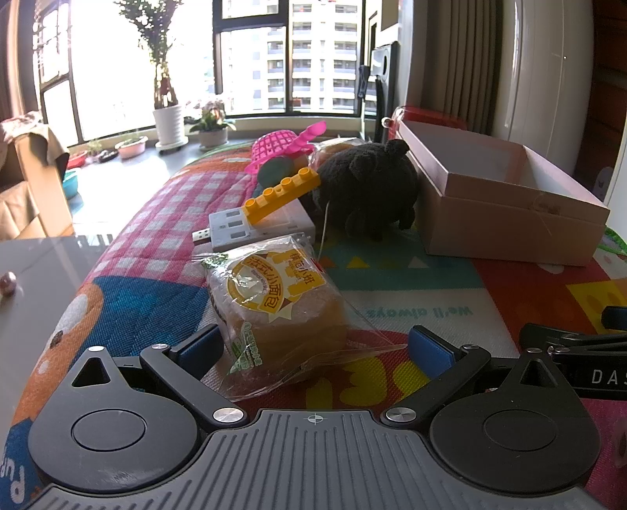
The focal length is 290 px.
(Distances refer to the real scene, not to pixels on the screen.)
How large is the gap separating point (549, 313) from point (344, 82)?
8.951 ft

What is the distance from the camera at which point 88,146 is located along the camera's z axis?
2.37 meters

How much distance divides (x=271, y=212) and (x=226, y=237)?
3.8cm

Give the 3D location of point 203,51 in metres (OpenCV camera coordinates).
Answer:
(-1.023, -1.900, 2.080)

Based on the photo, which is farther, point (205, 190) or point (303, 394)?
point (205, 190)

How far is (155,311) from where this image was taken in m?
0.16

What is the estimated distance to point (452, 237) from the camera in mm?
212

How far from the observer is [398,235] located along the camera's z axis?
0.790 ft

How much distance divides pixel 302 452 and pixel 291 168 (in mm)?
268

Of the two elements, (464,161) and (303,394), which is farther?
(464,161)

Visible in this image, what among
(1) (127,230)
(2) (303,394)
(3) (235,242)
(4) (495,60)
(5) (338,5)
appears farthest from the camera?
(5) (338,5)

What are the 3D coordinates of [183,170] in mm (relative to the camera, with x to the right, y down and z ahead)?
(-182, -122, 370)

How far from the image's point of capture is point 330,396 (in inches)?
5.00

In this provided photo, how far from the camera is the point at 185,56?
6.842 ft

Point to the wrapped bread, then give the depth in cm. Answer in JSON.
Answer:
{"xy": [274, 306], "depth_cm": 12.6}

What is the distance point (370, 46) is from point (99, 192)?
2.35 m

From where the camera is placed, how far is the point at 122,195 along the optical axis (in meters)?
1.61

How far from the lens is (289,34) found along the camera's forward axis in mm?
2029
